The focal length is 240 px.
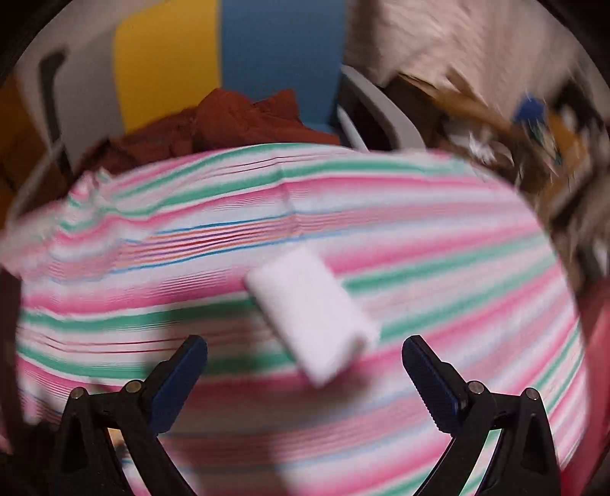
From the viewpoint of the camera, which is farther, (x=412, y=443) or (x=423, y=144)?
(x=423, y=144)

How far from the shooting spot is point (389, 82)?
0.555 m

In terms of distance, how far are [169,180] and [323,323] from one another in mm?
243

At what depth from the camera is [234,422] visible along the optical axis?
0.456 feet

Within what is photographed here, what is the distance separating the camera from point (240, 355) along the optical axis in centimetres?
16.5

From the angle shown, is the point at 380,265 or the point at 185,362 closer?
the point at 185,362

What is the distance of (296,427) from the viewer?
0.461 ft

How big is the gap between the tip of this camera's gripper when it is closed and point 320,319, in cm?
3.4

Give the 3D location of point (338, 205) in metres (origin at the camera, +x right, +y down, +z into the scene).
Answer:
(0.036, -0.064, 0.233)

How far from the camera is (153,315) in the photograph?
0.172m

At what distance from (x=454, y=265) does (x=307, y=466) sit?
23.2cm

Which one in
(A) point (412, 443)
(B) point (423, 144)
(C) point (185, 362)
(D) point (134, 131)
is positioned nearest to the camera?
(C) point (185, 362)

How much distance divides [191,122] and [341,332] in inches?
23.57

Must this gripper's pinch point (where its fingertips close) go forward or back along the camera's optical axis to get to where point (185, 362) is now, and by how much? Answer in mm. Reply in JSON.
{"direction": "back", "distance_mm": 46}

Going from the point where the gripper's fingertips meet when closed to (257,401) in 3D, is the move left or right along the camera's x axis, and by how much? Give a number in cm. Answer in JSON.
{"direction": "left", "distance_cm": 3.5}

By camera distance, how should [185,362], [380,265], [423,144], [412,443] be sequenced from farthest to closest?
1. [423,144]
2. [380,265]
3. [412,443]
4. [185,362]

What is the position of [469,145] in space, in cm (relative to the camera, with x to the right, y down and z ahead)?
(54.9, -40.3, 55.5)

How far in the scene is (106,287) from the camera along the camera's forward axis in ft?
0.570

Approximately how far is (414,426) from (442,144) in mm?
807

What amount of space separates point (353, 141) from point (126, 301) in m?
0.716

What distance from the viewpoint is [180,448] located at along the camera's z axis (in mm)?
122

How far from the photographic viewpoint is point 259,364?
0.163 m

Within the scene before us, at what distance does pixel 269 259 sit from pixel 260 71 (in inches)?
26.37

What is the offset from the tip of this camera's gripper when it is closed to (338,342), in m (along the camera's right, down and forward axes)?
(0.022, 0.015, 0.025)

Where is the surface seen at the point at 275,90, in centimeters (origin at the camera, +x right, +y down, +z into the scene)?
(-8.9, -55.0, 57.4)

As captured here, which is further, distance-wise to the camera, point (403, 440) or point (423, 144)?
point (423, 144)

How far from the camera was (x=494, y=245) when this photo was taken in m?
0.231
